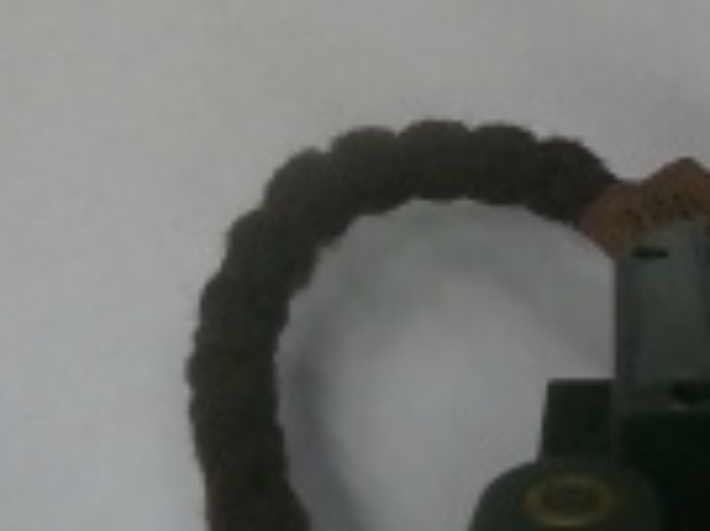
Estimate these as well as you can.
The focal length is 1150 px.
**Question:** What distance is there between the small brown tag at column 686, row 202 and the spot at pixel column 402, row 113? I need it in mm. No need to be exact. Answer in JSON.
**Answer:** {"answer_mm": 44}

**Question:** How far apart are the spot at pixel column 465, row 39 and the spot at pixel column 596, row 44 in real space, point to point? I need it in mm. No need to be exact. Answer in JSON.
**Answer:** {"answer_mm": 17}

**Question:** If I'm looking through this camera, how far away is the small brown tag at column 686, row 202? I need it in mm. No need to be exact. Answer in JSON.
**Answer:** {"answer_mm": 108}

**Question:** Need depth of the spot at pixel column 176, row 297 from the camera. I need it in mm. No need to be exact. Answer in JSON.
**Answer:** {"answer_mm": 139}

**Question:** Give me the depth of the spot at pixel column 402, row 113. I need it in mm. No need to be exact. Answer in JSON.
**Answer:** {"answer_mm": 141}

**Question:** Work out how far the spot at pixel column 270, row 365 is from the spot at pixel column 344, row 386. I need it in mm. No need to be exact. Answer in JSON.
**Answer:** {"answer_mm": 12}

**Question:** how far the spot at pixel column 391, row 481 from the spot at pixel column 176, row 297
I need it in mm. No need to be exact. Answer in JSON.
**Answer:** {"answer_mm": 34}

